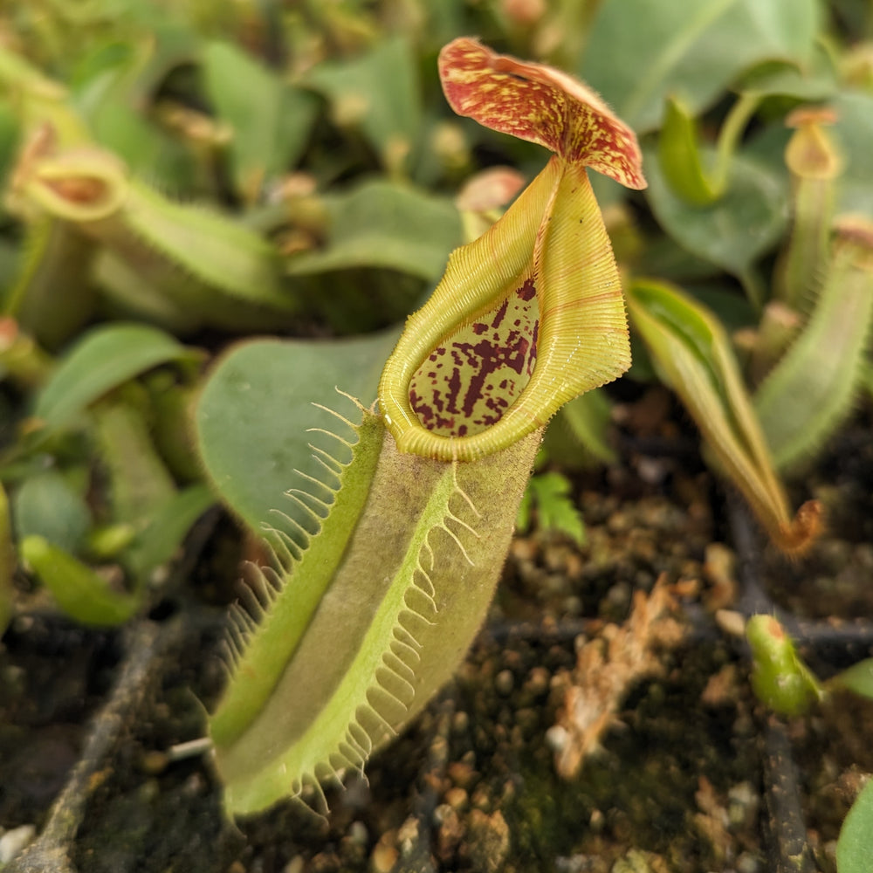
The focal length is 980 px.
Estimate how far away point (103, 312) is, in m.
0.144
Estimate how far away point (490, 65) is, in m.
0.079
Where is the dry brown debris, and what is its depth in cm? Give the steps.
Pixel: (612, 674)
Endpoints: (556, 768), (671, 587)
Size in the image = sqrt((671 - 556)**2 + (768 - 587)**2) = 214 px
Physical size ~ 2.4 cm
Depth = focal length * physical size / size in the image = 980 * 2.4 / 214 = 11.0 cm
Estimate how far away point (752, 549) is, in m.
0.120
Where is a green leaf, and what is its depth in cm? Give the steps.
Pixel: (717, 401)
Endpoints: (646, 280), (800, 547)
Size in the image = sqrt((800 - 646)**2 + (547 - 280)**2) = 308 px
Physical size ~ 3.4 cm
Depth = focal length * physical size / size in the image = 980 * 3.4 / 308 = 10.8 cm
